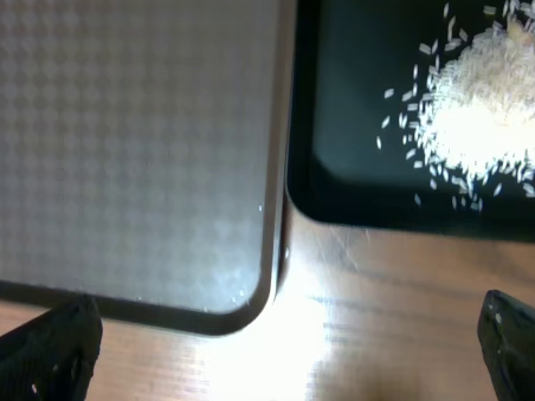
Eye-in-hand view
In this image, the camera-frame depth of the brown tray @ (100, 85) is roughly twenty-eight centimetres.
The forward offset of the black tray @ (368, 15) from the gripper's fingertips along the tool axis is nineteen centimetres.
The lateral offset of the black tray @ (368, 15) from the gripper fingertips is five centimetres to the right.
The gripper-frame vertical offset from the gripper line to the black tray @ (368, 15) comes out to seven centimetres up.
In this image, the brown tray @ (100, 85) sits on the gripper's left.
